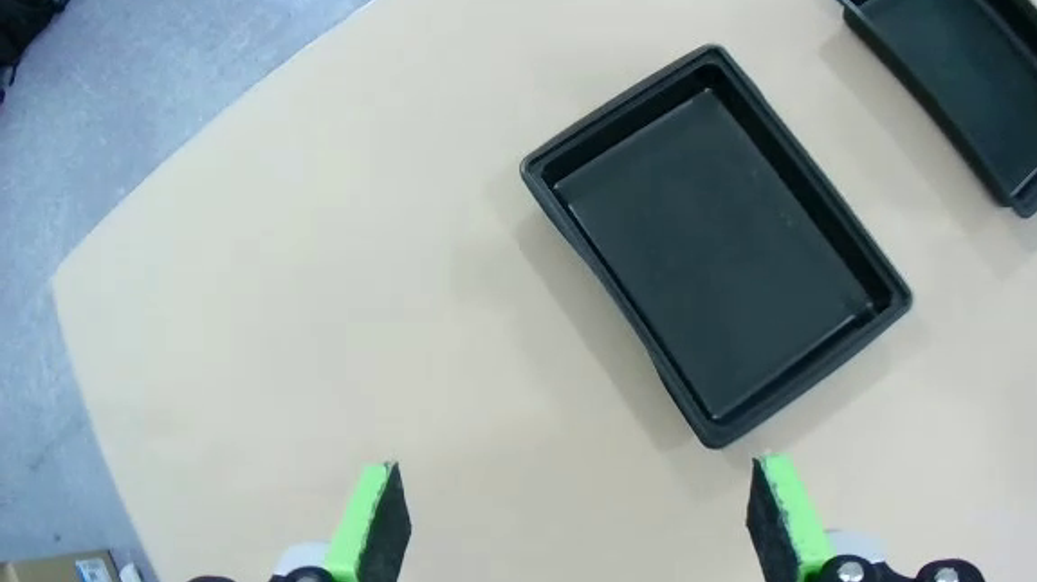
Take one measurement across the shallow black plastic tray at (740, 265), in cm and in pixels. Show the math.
Physical span ≈ 18.7 cm
Opposite edges: (621, 95), (816, 381)
Span in the image = sqrt((816 - 621)^2 + (381 - 95)^2) = 346 px
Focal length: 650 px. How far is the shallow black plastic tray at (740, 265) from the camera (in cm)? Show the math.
Distance from the camera = focal length * physical span / span in the image = 650 * 18.7 / 346 = 35.1 cm
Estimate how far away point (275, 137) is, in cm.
40.7
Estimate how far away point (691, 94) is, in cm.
37.4
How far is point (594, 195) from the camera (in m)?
0.37
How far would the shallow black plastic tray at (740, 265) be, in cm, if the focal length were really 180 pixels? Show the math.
Distance from the camera = focal length * physical span / span in the image = 180 * 18.7 / 346 = 9.7 cm
